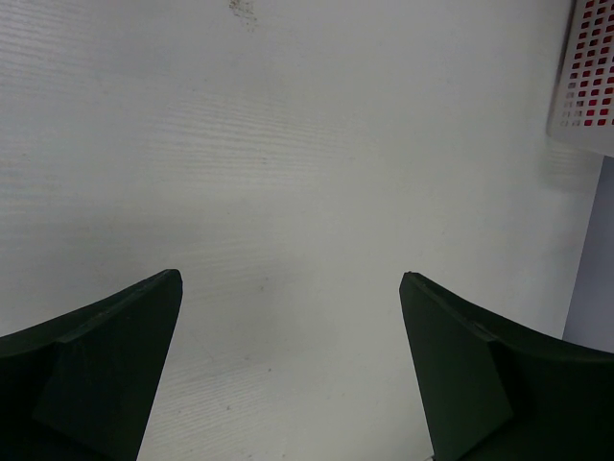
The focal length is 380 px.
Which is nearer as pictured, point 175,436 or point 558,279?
point 175,436

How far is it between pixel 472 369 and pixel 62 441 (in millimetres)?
92

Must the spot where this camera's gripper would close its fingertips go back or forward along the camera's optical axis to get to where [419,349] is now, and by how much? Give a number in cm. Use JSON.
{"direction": "back", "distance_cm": 2.5}

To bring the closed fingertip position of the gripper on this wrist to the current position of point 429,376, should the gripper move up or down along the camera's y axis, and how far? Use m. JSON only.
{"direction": "down", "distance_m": 0.026}

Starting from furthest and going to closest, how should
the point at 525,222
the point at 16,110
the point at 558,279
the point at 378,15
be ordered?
the point at 558,279
the point at 525,222
the point at 378,15
the point at 16,110

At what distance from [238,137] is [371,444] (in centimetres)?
33.2

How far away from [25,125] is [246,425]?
240mm

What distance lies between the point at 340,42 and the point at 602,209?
0.599 m

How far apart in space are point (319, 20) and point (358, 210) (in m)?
0.137

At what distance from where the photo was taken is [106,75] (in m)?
0.183

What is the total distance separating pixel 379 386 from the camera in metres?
0.368

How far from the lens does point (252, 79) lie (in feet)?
0.740

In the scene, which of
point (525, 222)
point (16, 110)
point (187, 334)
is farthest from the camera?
point (525, 222)

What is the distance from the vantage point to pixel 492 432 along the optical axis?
7.7 centimetres

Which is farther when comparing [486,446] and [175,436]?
[175,436]

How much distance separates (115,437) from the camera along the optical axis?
0.099m

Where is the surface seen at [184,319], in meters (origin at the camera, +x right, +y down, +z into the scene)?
(-0.074, 0.052, 0.235)

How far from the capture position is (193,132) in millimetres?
213

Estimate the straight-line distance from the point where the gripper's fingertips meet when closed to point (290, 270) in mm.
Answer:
125

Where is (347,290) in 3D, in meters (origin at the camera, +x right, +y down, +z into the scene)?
(0.037, 0.045, 0.312)

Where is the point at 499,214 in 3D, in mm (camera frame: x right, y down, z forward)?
(225, -25, 427)

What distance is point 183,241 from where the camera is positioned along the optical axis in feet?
0.734

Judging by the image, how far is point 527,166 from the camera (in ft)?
1.446

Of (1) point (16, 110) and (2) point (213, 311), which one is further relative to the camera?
(2) point (213, 311)

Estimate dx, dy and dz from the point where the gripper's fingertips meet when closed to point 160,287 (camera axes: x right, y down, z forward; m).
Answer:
(-0.044, 0.001, -0.020)

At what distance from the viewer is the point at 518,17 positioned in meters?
0.365

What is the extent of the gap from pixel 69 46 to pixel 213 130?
7.8cm
